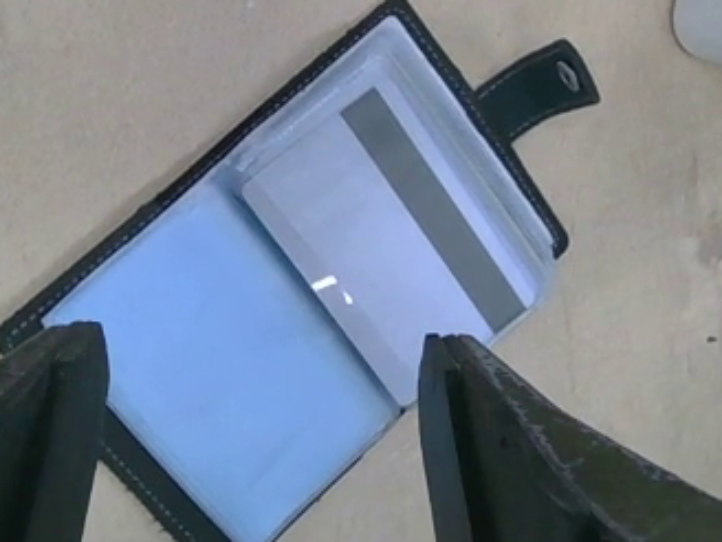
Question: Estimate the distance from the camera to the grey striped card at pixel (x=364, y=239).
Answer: 28.0 centimeters

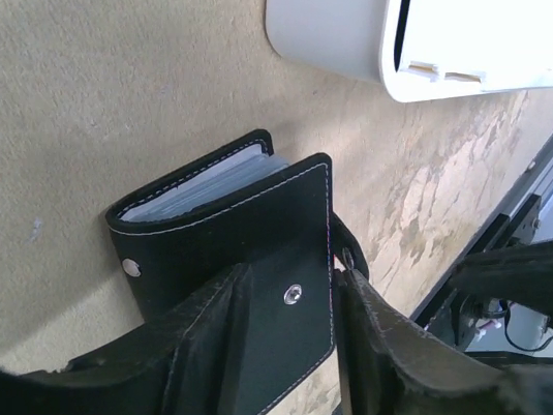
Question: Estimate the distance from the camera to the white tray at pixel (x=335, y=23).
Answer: 12.7 centimeters

